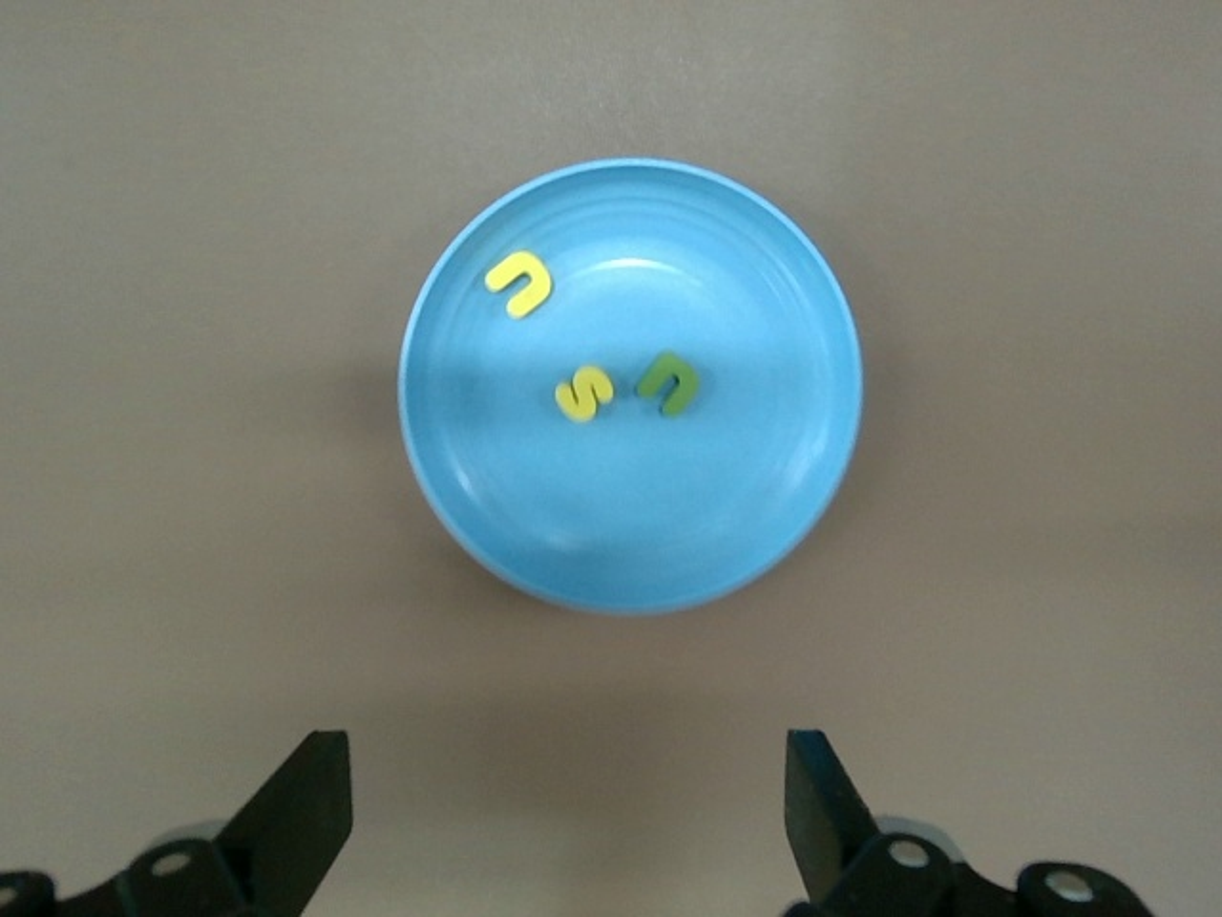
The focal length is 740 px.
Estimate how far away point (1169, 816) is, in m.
0.42
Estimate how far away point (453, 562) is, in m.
0.36
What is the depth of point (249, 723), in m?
0.38
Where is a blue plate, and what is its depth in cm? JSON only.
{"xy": [634, 511], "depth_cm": 34.8}
